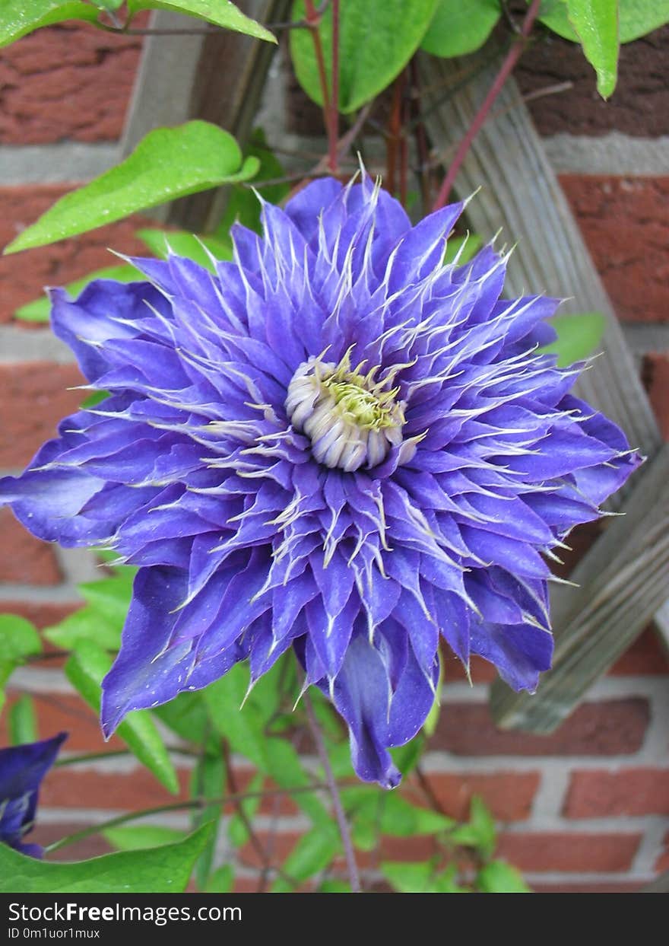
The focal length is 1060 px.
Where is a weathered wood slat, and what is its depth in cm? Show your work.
Position in the image: (534, 228)
Endpoints: (432, 58), (651, 451)
Apparent span = √((651 - 432)² + (451 - 58)²) = 450 px
Real span ≈ 29.5 cm
Distance from the camera = focal length × real span / apparent span = 1060 × 29.5 / 450 = 69.5 cm
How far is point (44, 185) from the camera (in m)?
0.754
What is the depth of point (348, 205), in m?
0.549
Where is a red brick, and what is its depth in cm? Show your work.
Position in the image: (566, 739)
Endpoints: (434, 735), (645, 727)
Apparent span = √((645 - 434)² + (735 - 727)²) = 211 px
Real span ≈ 20.3 cm
Distance from the camera = focal length × real span / apparent span = 1060 × 20.3 / 211 = 102.0 cm
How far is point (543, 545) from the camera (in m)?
0.485
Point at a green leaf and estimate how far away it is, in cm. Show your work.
Position in the image: (253, 732)
Endpoints: (223, 677), (319, 821)
Apparent span = √((319 - 223)² + (821 - 677)²) = 173 px
Real span ≈ 11.2 cm
Distance from the camera = focal length × real span / apparent span = 1060 × 11.2 / 173 = 68.6 cm
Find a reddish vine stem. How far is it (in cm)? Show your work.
Position in the image: (334, 797)
Endpoints: (306, 692), (359, 891)
Apparent span = √((359 - 306)² + (891 - 692)²) = 206 px
Real span ≈ 11.6 cm
Distance from the camera = focal length × real span / apparent span = 1060 × 11.6 / 206 = 59.7 cm
